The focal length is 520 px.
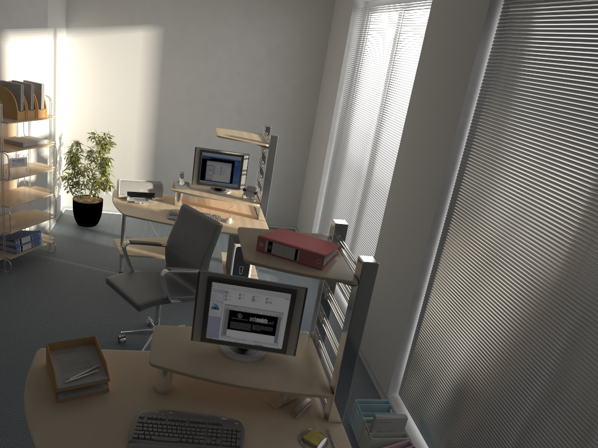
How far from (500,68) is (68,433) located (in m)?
2.83

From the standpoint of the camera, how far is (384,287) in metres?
4.06

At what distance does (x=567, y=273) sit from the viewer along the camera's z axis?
2.30 metres

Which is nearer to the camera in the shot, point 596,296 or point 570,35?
point 596,296

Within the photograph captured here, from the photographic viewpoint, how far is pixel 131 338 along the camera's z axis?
4.08m

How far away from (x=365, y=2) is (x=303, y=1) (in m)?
0.95

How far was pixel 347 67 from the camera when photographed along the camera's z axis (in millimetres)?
5726

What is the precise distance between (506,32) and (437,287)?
1.59 metres

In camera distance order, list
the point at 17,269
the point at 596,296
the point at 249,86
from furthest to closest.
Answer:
the point at 249,86 → the point at 17,269 → the point at 596,296

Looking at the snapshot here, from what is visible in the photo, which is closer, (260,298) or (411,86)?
(260,298)

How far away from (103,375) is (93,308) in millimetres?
2181

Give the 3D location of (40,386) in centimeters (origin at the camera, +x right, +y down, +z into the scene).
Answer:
(-118, 74, 236)

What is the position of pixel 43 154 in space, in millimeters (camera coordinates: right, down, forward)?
(-2661, -727, 5394)

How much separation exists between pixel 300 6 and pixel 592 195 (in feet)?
15.9

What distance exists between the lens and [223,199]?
194 inches

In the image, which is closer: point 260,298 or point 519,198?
point 260,298

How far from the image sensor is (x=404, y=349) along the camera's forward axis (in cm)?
372

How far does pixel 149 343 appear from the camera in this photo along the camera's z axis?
3924 millimetres

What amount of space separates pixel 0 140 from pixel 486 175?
152 inches

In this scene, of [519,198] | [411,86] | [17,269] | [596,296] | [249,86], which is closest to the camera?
[596,296]

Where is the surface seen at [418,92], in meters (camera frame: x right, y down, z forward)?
(0.87, -0.96, 3.78)

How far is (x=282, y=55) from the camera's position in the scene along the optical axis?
6.32 m

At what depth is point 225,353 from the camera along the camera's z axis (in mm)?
2540
